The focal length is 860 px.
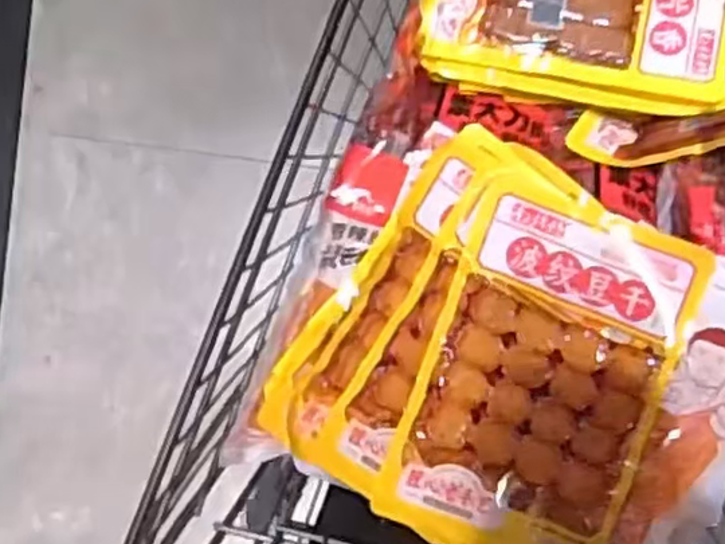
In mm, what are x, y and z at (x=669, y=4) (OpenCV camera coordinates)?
(245, -213, 672)

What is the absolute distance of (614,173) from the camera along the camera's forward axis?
26.06 inches

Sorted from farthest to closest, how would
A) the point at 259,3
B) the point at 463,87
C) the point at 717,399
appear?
the point at 259,3 → the point at 463,87 → the point at 717,399

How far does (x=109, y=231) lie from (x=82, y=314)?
0.12 meters

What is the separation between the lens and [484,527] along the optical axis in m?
0.57

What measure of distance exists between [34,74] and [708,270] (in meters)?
1.02

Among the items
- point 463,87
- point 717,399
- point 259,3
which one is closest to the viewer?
point 717,399

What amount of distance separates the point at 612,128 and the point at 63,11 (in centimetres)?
90.3

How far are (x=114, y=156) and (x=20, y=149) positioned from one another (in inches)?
5.23

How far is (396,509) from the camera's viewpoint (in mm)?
555

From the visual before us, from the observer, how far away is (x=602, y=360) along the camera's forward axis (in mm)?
581

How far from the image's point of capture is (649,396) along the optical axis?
575 millimetres

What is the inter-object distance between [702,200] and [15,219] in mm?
993

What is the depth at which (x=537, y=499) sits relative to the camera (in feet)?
1.89

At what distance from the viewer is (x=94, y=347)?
4.120 feet

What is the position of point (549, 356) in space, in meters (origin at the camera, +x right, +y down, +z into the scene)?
(0.130, 0.059, 0.582)

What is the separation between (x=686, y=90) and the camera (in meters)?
0.65

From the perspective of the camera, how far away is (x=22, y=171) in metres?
1.26

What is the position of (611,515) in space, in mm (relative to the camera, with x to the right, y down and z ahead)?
(172, 168, 573)

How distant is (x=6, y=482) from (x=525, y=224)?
3.134 feet

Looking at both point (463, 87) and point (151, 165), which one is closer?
point (463, 87)
